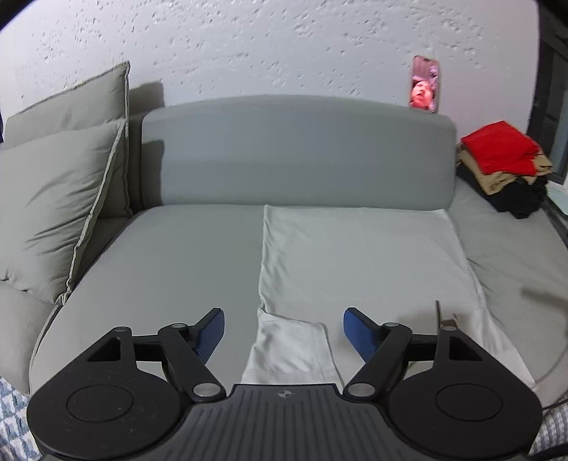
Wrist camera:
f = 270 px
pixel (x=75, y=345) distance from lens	32.0 centimeters
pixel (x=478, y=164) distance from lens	50.5 centimeters
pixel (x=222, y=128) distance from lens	59.6 centimeters
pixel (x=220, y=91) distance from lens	64.0 centimeters
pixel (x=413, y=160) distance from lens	56.3 centimeters
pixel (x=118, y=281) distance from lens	43.8 centimeters
